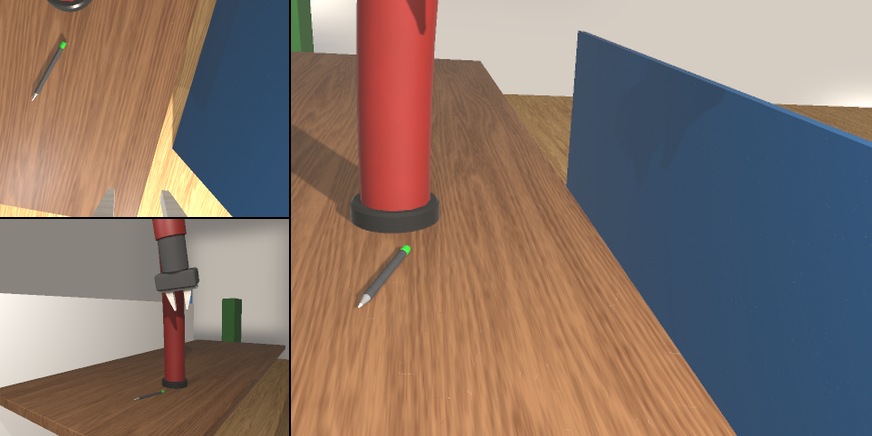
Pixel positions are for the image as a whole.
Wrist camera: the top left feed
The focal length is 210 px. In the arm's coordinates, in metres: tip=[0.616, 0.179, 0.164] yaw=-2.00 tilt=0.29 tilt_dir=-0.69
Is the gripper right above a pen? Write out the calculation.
Pen: at (49, 68)
Going straight down, the gripper lands at: (116, 112)
Error right in the image ≈ -0.111 m
Error up in the image ≈ 0.072 m
Image right, in the arm's axes = (cos(yaw), sin(yaw)) = (cos(-2.00), sin(-2.00)) = (-0.416, -0.909)
Image up, in the arm's axes = (-sin(yaw), cos(yaw)) = (0.909, -0.416)
Move = error right * image right + error up * image up = -0.111 * (-0.416, -0.909) + 0.072 * (0.909, -0.416) = (0.112, 0.071) m
New position = tip + move = (0.616, 0.179) + (0.112, 0.071) = (0.728, 0.250) m
Length of the move = sqrt(0.112^2 + 0.071^2) = 0.133 m
Lined up (within 0.02 m)? 0.133 >= 0.02, so no
